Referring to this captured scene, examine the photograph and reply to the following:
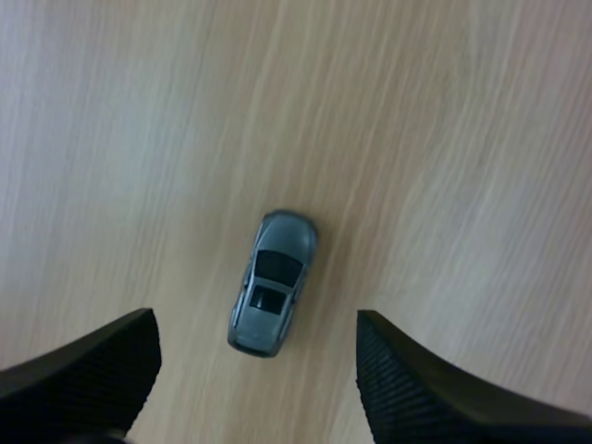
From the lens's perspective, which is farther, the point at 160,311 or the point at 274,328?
the point at 160,311

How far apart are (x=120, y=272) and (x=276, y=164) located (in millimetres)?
98

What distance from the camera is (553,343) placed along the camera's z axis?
0.561ft

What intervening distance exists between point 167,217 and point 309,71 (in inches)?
3.83

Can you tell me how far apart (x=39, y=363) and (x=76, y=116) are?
0.14 m

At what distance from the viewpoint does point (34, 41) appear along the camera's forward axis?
6.69 inches

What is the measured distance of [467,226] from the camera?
0.17m

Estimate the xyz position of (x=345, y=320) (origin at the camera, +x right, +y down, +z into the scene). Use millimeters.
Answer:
(24, 47, 178)

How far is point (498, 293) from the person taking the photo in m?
0.17

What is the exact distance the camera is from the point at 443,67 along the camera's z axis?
157 millimetres

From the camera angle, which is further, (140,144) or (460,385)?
(140,144)

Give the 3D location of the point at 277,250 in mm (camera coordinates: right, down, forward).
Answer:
(-9, 11, 157)

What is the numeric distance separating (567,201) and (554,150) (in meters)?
0.02

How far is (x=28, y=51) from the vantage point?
0.560ft

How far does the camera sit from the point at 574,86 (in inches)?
6.06

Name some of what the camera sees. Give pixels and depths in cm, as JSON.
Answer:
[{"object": "car", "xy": [274, 282], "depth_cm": 15.6}]

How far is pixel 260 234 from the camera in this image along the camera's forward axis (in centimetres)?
15.9

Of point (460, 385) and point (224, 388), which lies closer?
point (460, 385)
